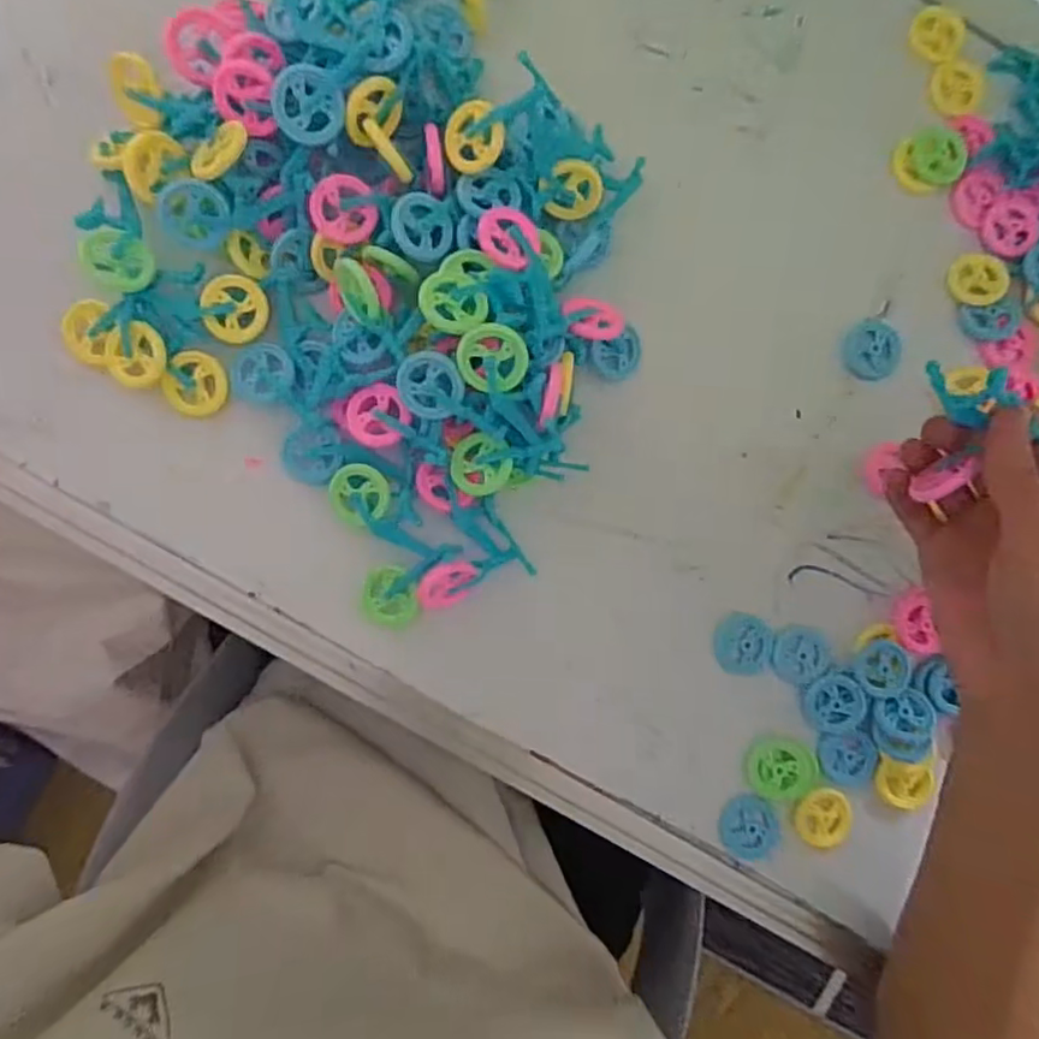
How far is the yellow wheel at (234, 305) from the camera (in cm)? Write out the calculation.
Opposite edges: (234, 273), (234, 345)
True size ≈ 3.3 cm
Size in the image = 345 − 273 = 72 px
Focal length ≈ 730 px
Depth = focal length × true size ÷ size in the image = 730 × 3.3 ÷ 72 = 33.5 cm
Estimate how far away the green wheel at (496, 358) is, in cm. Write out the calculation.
Opposite edges: (455, 358), (529, 358)
True size ≈ 3.2 cm
Size in the image = 529 − 455 = 74 px
Depth = focal length × true size ÷ size in the image = 730 × 3.2 ÷ 74 = 31.6 cm
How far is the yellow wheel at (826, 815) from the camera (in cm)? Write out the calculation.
Opposite edges: (822, 787), (822, 850)
True size ≈ 3.2 cm
Size in the image = 850 − 787 = 63 px
Depth = focal length × true size ÷ size in the image = 730 × 3.2 ÷ 63 = 37.1 cm
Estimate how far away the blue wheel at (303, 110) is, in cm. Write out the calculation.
Opposite edges: (306, 63), (306, 146)
True size ≈ 3.6 cm
Size in the image = 146 − 63 = 83 px
Depth = focal length × true size ÷ size in the image = 730 × 3.6 ÷ 83 = 31.7 cm
